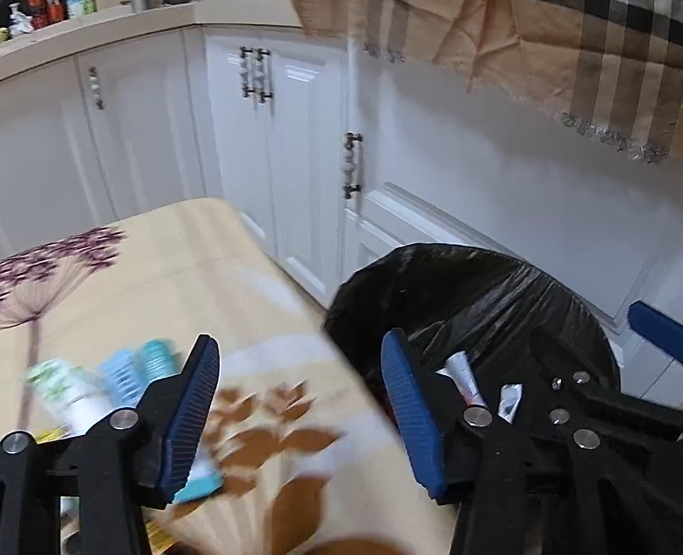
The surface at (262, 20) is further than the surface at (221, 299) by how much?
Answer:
In this image, the surface at (262, 20) is behind the surface at (221, 299) by roughly 0.360 metres.
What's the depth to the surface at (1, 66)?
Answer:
From the lens, the surface at (1, 66) is about 0.521 metres away.
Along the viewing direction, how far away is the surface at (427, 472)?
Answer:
The surface at (427, 472) sits 0.075 metres from the camera.
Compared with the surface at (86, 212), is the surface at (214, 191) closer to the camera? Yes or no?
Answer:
no
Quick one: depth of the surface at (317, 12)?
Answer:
From where the picture was taken, the surface at (317, 12) is about 0.418 metres away.
